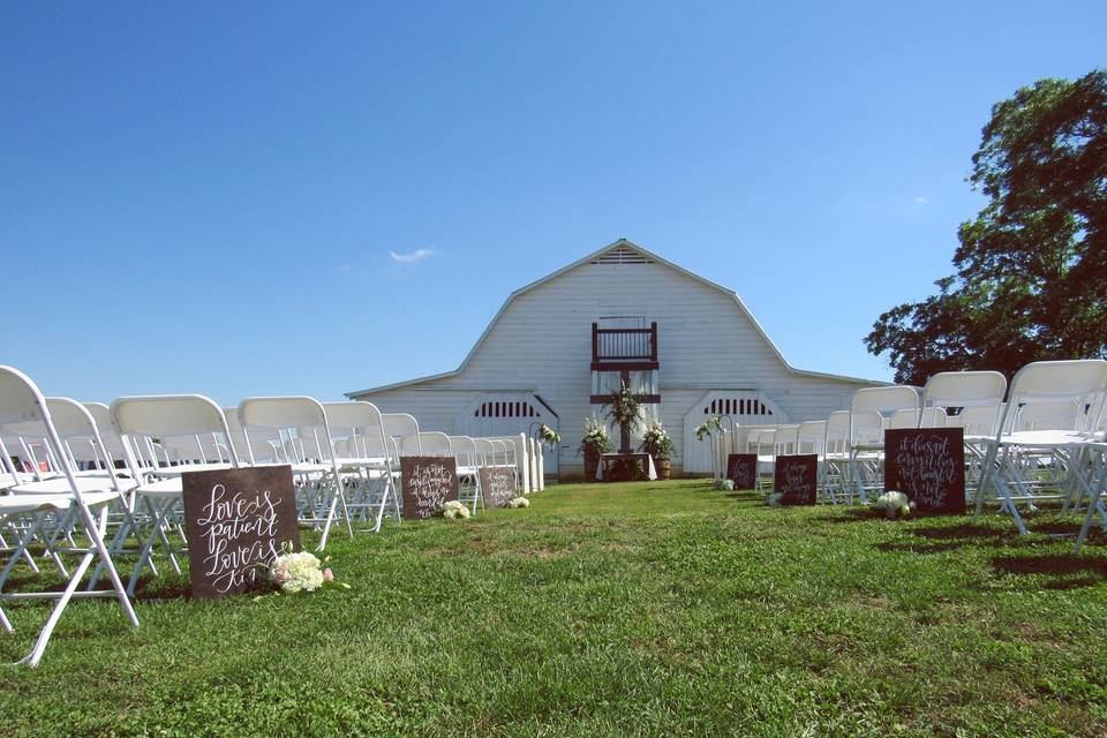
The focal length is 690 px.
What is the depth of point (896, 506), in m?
5.186
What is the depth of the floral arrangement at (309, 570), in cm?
333.6
